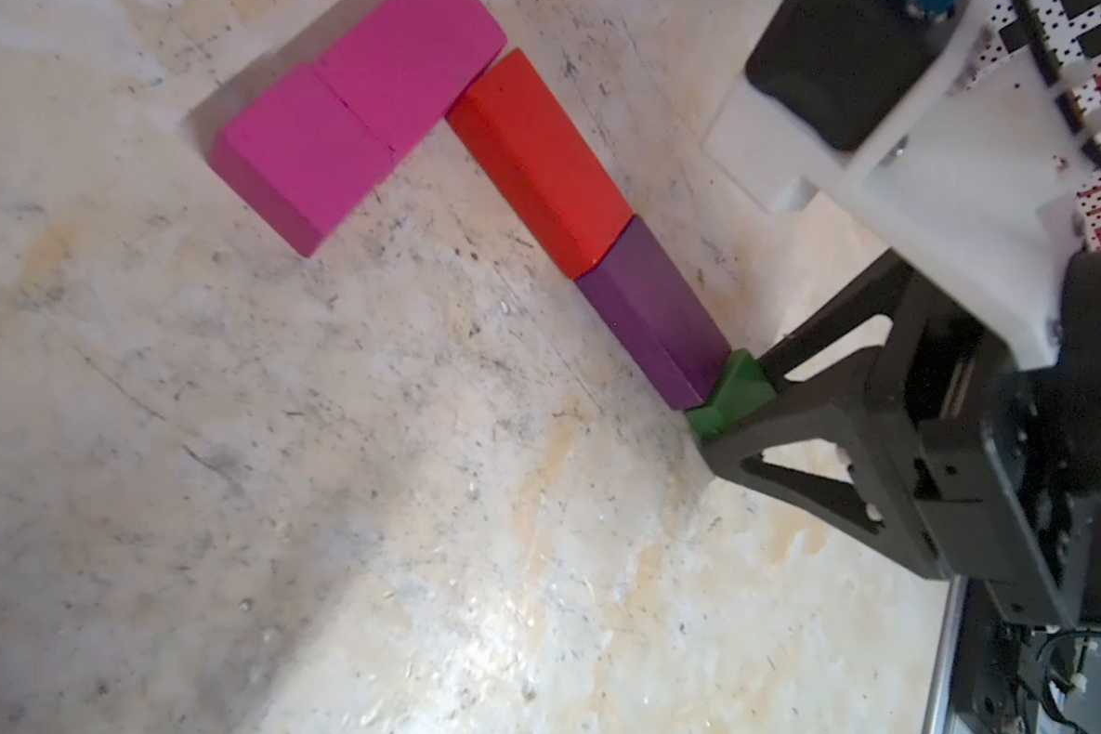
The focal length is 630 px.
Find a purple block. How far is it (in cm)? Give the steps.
Pixel: (640, 294)
Edges: (608, 251), (712, 388)
Size in pixels = √((712 − 608)² + (388 − 251)²) = 172 px
True size ≈ 5.9 cm
Depth = focal length × true size / size in pixels = 630 × 5.9 / 172 = 21.6 cm
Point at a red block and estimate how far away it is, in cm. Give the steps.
Pixel: (522, 138)
Edges: (505, 195), (582, 138)
Size in pixels = √((582 − 505)² + (195 − 138)²) = 96 px
True size ≈ 3.1 cm
Depth = focal length × true size / size in pixels = 630 × 3.1 / 96 = 20.3 cm
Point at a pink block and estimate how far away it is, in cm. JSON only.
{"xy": [399, 69], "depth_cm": 16.3}
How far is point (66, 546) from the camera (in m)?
0.12
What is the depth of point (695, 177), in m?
0.25
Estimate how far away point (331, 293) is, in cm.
16.1
